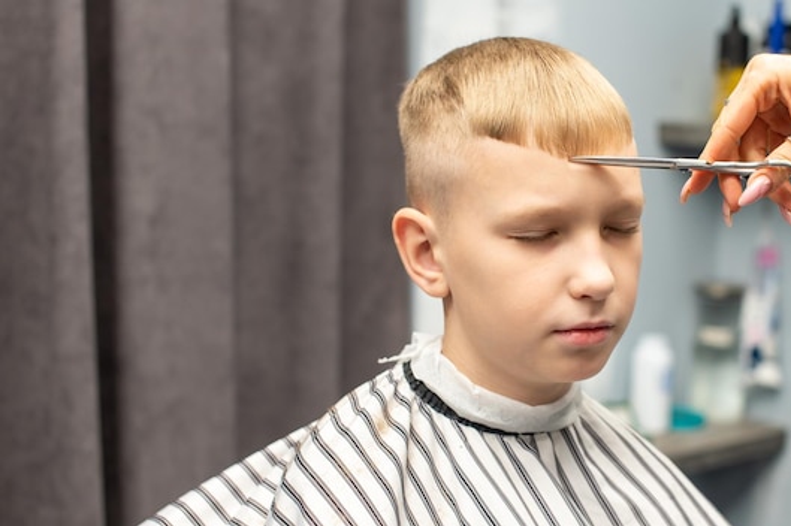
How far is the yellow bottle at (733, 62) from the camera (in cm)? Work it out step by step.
Opposite edges: (734, 5), (724, 105)
Actual size ~ 23.7 cm
Size in pixels = sqrt((734 - 724)**2 + (105 - 5)**2) = 100 px
Focal length ~ 1130 px
Depth = focal length * actual size / size in pixels = 1130 * 23.7 / 100 = 267.8 cm
